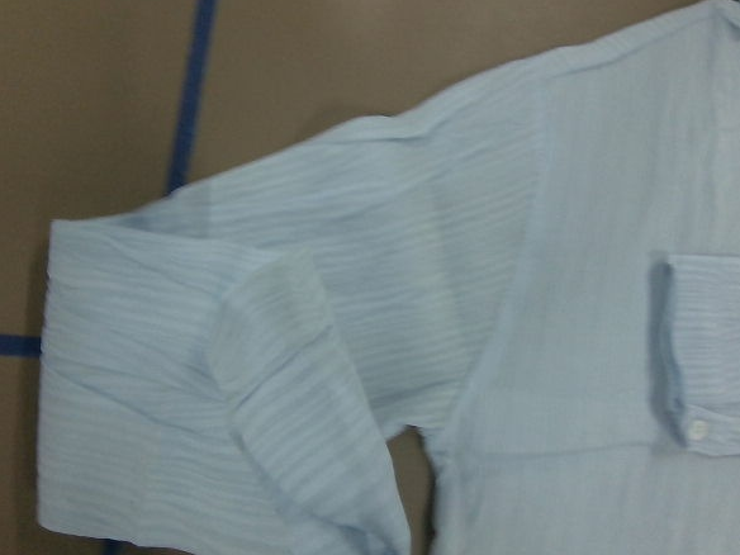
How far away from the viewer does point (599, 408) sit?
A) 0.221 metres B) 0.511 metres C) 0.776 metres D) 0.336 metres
D) 0.336 metres
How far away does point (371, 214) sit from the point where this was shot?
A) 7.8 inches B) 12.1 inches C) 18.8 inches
B) 12.1 inches
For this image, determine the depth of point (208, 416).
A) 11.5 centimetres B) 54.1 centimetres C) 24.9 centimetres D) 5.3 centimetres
C) 24.9 centimetres
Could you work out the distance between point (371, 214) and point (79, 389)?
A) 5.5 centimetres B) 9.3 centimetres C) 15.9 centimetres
C) 15.9 centimetres
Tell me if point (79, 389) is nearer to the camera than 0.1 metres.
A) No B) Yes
A) No
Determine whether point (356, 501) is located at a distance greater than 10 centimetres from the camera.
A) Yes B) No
A) Yes
